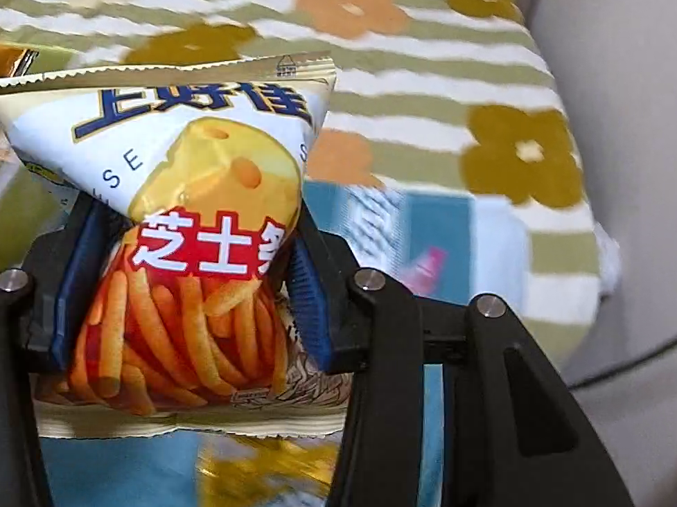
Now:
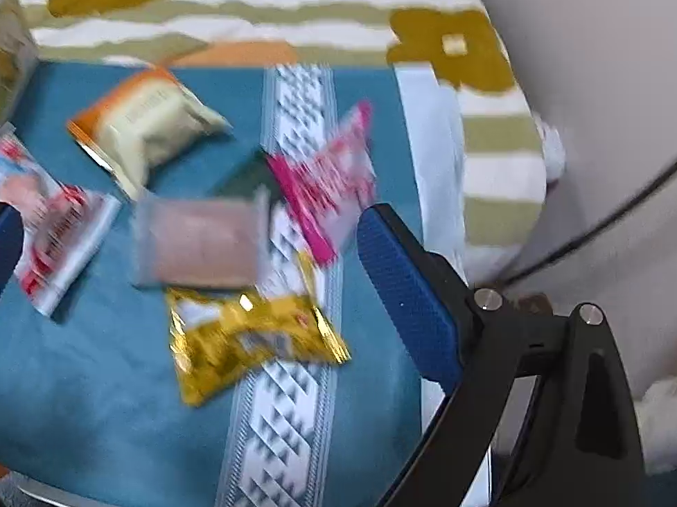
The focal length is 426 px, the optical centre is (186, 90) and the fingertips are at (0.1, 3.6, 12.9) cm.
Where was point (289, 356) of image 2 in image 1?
[309, 492]
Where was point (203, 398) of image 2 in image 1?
out of view
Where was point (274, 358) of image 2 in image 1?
[294, 491]
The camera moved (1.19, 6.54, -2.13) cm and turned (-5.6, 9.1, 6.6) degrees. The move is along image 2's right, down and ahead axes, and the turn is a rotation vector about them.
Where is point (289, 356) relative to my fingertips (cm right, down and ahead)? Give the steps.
Match in image 1: (309, 492)
Lens distortion: too large to triangulate
Depth by eye ≈ 24.0 cm
Right of the camera ≈ 7.0 cm
Down from the camera ≈ 17.9 cm
From the fingertips = (right, down, depth) − fingertips = (7.0, 17.9, 24.0) − (0.1, 3.6, 12.9) = (6.9, 14.3, 11.1) cm
Would the fingertips close on that exact spot? no
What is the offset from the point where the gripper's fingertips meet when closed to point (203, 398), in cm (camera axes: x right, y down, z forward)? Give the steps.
Match in image 1: out of view, so can't triangulate
Depth by eye ≈ 23.1 cm
Right of the camera ≈ 1.2 cm
Down from the camera ≈ 20.7 cm
From the fingertips = (right, down, depth) − fingertips = (1.2, 20.7, 23.1) − (0.1, 3.6, 12.9) = (1.1, 17.1, 10.2) cm
Would the fingertips close on that exact spot? no
